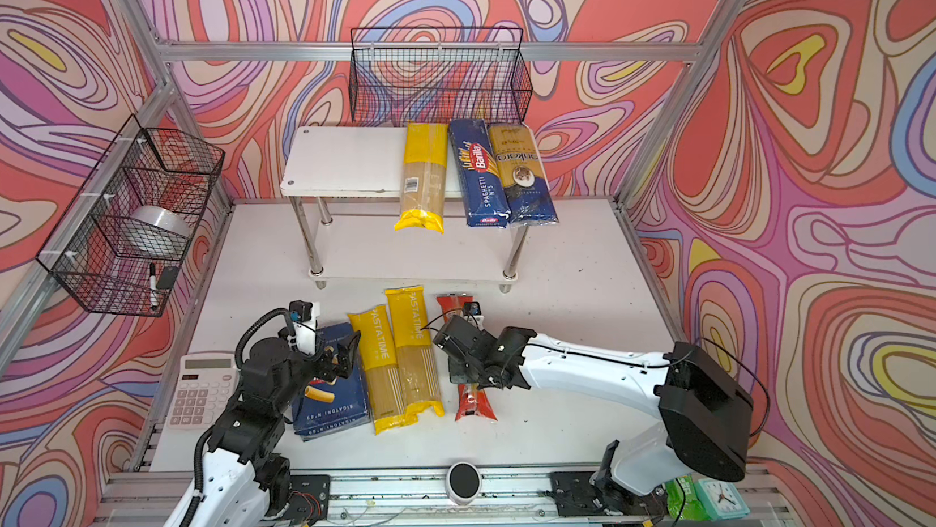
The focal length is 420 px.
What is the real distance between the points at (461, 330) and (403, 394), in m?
0.267
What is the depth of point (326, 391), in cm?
80.6
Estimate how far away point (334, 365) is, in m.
0.729
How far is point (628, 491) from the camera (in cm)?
62.9
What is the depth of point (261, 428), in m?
0.575
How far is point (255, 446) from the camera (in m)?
0.555
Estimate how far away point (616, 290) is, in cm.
104.7
